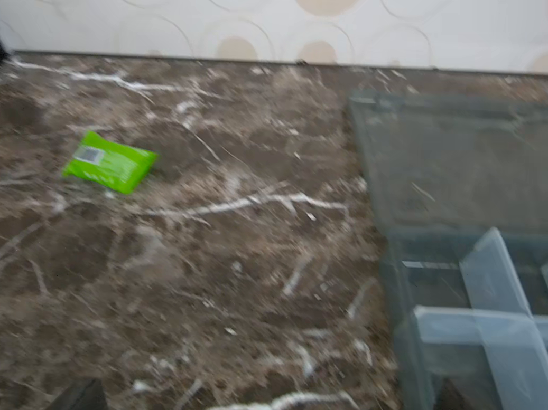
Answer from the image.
Which way should someone move the green packet so it appears centred left-to-right in the photo, with the camera unchanged?
Answer:
right
Would the fingertips move past the green packet with the gripper advancing 400 mm?
Answer:
Yes
